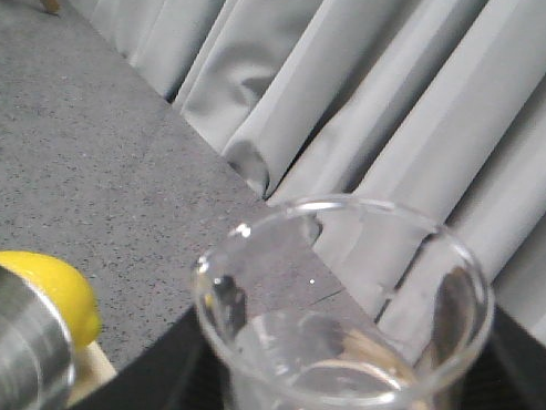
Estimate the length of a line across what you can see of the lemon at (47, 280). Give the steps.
True size ≈ 6.2 cm
Edges: (18, 251), (98, 331)
Size in the image = √((98 − 18)² + (331 − 251)²) = 113 px
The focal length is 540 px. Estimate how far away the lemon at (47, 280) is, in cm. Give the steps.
Distance from the camera = focal length × true size ÷ size in the image = 540 × 6.2 ÷ 113 = 29.6 cm
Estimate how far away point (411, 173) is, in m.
0.577
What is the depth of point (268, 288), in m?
0.116
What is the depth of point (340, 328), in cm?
12.7
